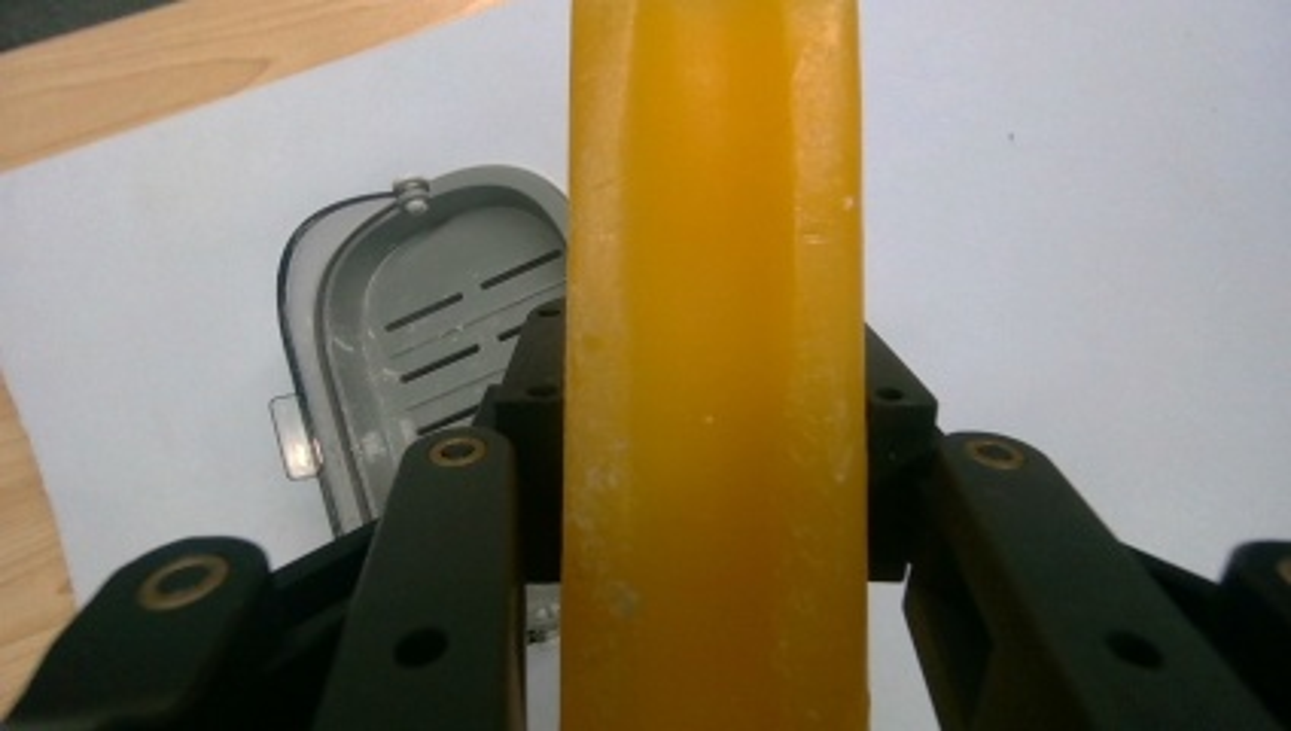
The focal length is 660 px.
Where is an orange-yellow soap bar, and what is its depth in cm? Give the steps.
Location: (714, 406)
Endpoints: (567, 365), (860, 365)
Size in the image = 860 - 567 = 293 px
Actual size ≈ 3.3 cm
Distance = focal length * actual size / size in the image = 660 * 3.3 / 293 = 7.4 cm
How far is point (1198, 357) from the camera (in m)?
0.24
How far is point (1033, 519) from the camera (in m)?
0.07
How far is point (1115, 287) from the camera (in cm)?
24.8
